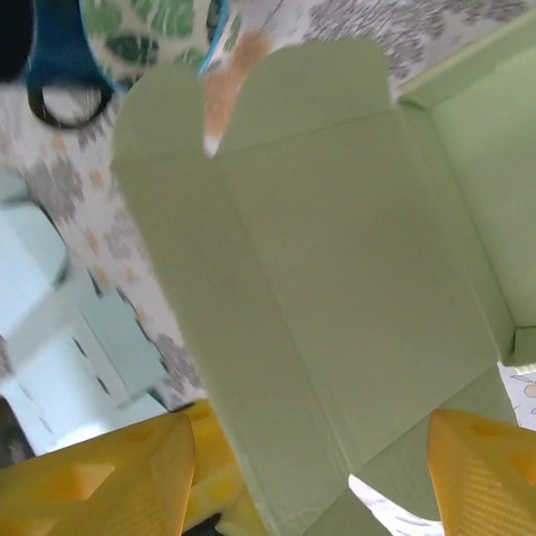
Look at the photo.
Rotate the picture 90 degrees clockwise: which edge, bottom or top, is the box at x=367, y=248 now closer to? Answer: bottom
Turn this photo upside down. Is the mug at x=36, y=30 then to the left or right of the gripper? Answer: right
